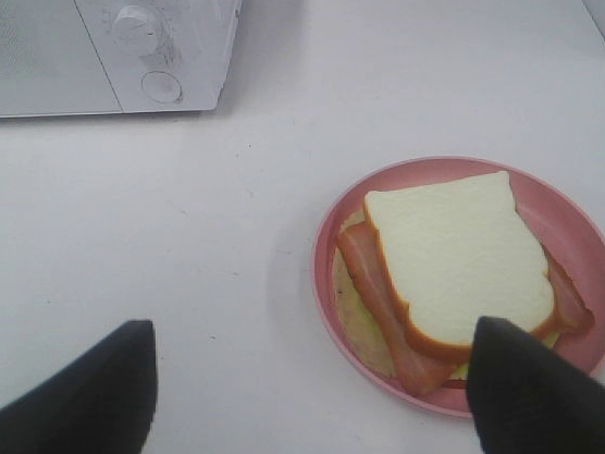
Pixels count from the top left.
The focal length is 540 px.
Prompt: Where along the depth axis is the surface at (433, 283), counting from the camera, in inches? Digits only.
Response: 13.7

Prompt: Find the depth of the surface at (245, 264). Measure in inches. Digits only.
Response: 17.1

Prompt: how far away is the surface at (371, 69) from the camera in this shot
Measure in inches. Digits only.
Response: 22.7

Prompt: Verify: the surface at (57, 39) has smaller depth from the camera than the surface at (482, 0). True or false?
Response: True.

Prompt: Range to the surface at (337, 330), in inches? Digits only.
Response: 14.6

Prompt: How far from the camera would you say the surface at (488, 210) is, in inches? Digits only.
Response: 15.2

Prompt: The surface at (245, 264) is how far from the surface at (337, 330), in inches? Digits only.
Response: 4.1

